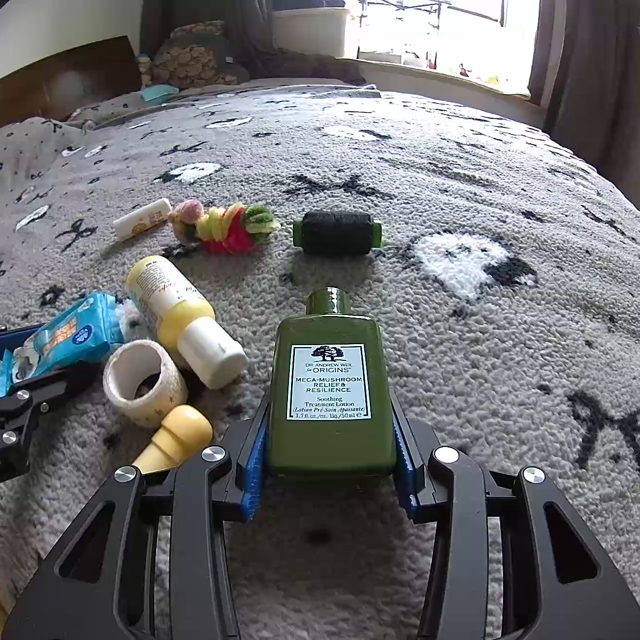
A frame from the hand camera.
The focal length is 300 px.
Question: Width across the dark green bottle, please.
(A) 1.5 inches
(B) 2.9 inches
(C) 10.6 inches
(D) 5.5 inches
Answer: (A)

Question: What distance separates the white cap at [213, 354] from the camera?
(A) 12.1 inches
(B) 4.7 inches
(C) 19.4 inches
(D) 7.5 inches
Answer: (B)

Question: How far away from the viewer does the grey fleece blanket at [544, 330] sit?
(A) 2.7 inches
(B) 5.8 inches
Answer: (B)

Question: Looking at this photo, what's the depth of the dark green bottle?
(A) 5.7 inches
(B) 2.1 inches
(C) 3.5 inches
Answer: (C)

